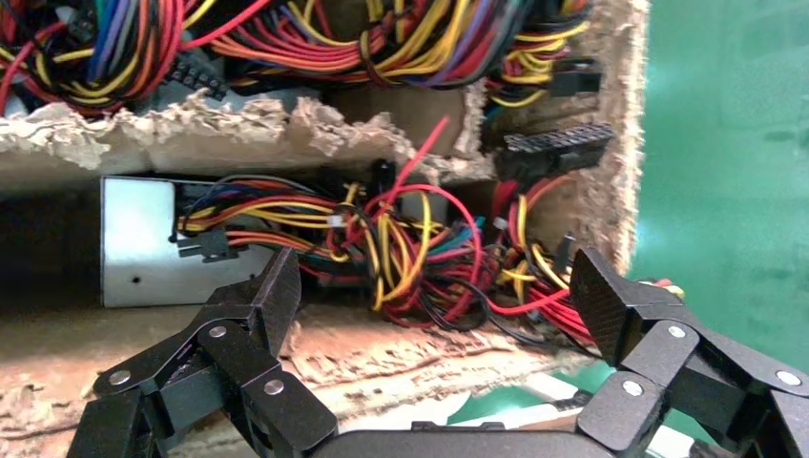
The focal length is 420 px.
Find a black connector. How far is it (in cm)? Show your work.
Position in the image: (551, 153)
Opposite edges: (495, 163), (605, 147)
Size in pixels = √((605 - 495)² + (163 - 147)²) = 111 px
True size ≈ 4.7 cm
Distance = focal length × true size / size in pixels = 420 × 4.7 / 111 = 17.8 cm
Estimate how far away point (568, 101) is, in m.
0.210
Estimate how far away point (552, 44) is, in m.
0.171
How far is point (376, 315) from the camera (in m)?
0.200
